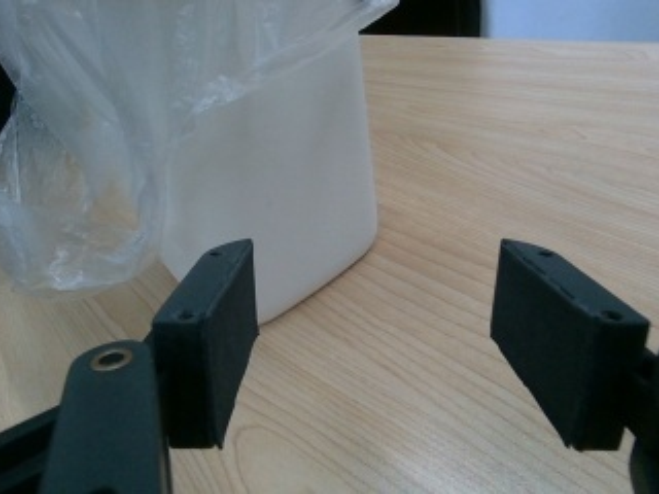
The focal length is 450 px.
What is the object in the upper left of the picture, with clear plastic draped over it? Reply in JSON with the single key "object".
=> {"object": "white bin"}
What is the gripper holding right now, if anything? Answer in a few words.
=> Nothing, it's empty
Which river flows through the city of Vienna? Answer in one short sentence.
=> The Danube flows through Vienna.
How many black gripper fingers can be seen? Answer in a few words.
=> Two fingers
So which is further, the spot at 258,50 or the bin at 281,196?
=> bin at 281,196
